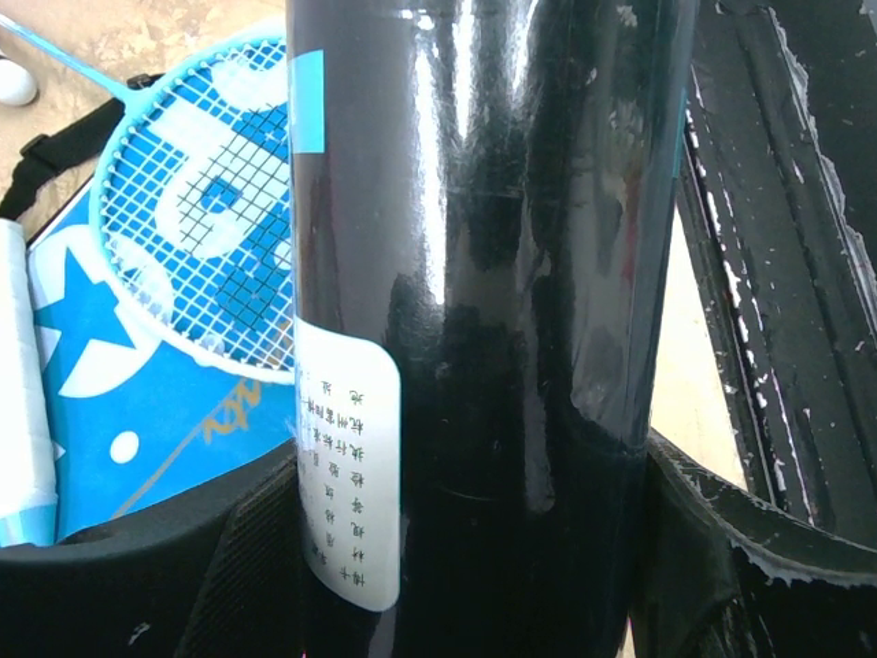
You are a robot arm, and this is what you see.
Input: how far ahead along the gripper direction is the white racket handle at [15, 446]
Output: Roughly 6.9 cm.
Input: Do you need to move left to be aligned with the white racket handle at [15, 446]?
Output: yes
